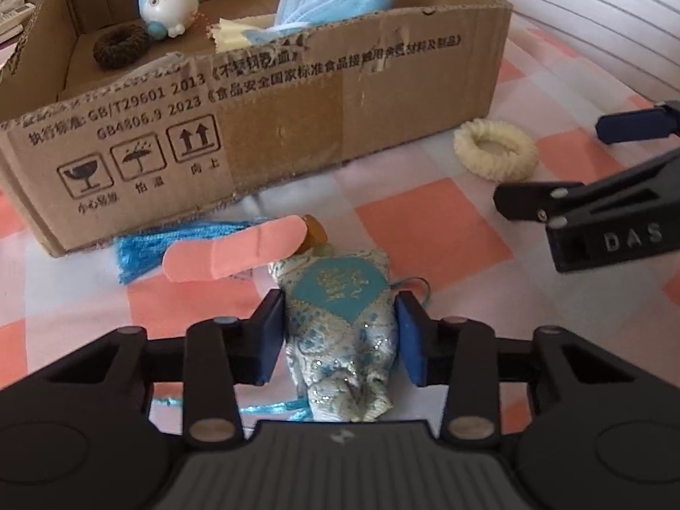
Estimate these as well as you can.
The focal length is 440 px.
Left or right: which way does the cardboard box @ 347,95 travel to reach the pink plaster-shaped soft toy @ 235,252 in this shot?
=> left
To bring the brown scrunchie to the cardboard box @ 347,95, is the motion to the right or to the left in the image?
=> right
Based on the image, is the pink plaster-shaped soft toy @ 235,252 less than 26mm across? (Y/N)
=> Y
The spot occupied by the blue tassel @ 158,252 is where the brown scrunchie @ 121,48 needs to end up; what move in the camera's left/right, up/down and forward/back directions gets it there?
=> right 69mm / down 125mm / back 79mm
Keeping the blue-and-silver brocade sachet where it is, which way must the brown scrunchie be moved to reach it, right or left?
=> right
